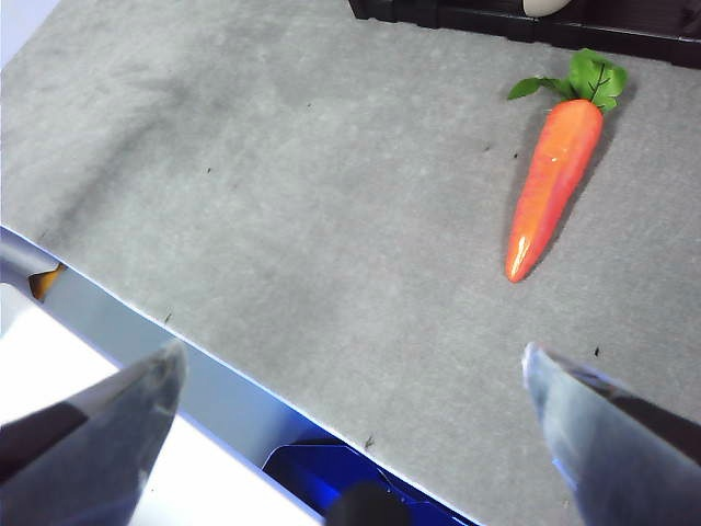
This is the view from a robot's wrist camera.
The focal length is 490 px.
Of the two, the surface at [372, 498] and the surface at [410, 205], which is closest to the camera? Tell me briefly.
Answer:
The surface at [372, 498].
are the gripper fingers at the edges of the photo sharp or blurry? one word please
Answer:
blurry
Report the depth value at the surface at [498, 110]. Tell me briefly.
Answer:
About 42.2 cm.
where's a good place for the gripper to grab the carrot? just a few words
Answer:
around the middle of its body
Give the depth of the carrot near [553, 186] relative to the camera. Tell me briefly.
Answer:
34.6 cm.
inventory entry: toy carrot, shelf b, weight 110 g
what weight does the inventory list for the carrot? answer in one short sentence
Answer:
the inventory lists it at 110 g.
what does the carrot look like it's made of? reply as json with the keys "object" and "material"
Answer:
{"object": "carrot", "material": "plastic"}
